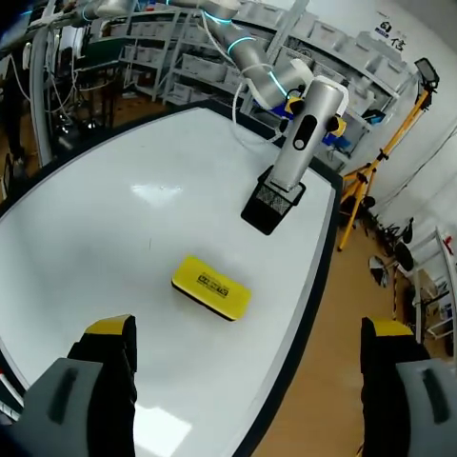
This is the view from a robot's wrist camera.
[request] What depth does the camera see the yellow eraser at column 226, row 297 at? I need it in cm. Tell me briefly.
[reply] It's roughly 26.4 cm from the lens.
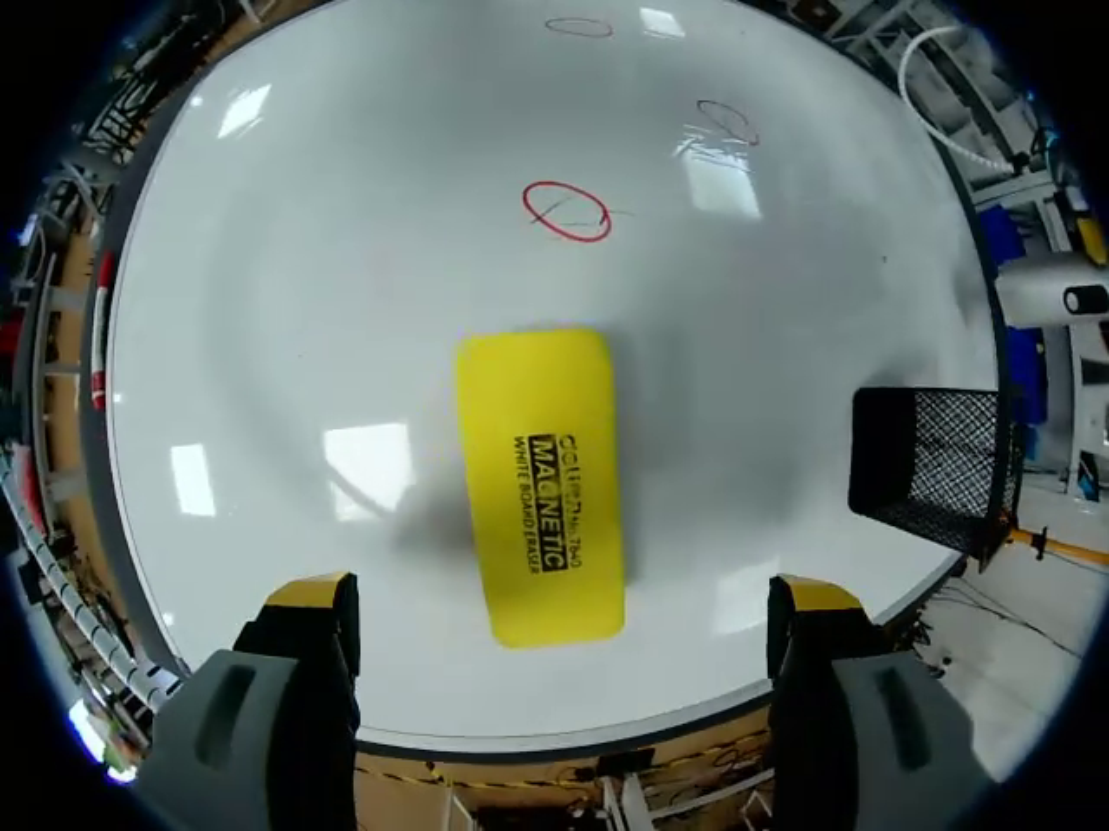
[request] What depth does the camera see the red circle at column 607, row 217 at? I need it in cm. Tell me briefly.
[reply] It's roughly 13.5 cm from the lens.
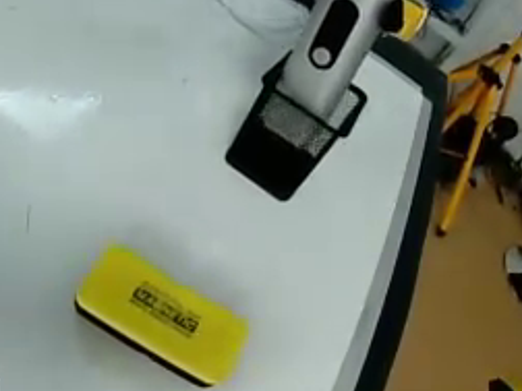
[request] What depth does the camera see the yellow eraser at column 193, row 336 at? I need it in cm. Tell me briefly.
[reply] It's roughly 26.5 cm from the lens.
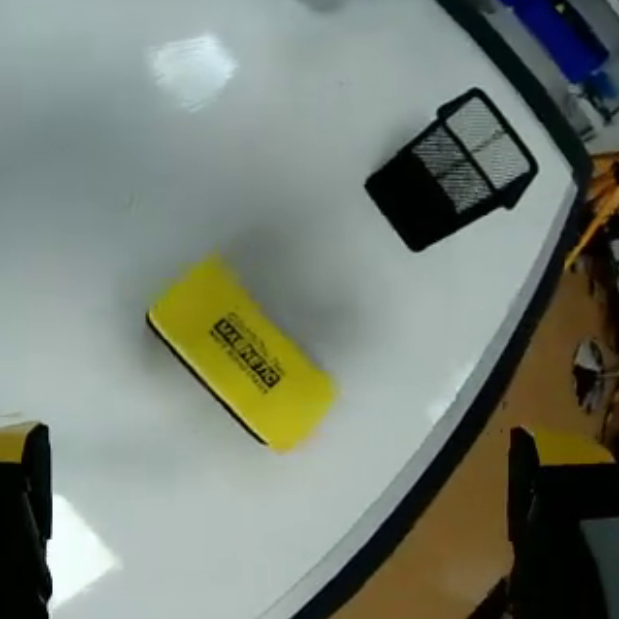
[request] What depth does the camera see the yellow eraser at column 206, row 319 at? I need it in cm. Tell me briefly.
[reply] It's roughly 21.2 cm from the lens.
